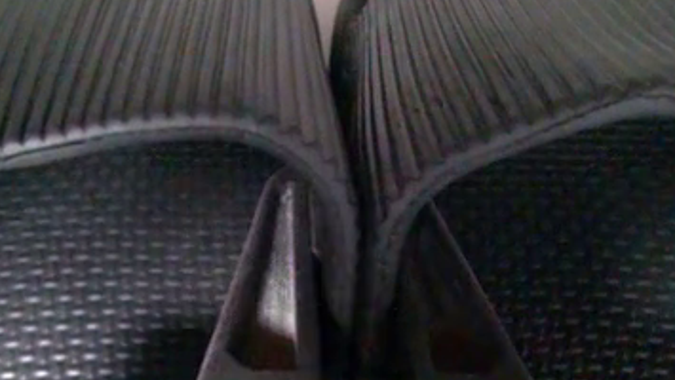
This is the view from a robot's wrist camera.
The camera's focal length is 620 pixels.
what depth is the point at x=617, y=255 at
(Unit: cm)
The point at x=617, y=255 sits about 16.3 cm away.
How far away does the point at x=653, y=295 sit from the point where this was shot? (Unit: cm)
Close to 16.3 cm.
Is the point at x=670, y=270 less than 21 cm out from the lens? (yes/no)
Yes
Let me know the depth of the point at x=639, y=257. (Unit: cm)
Roughly 16.5 cm from the viewpoint.
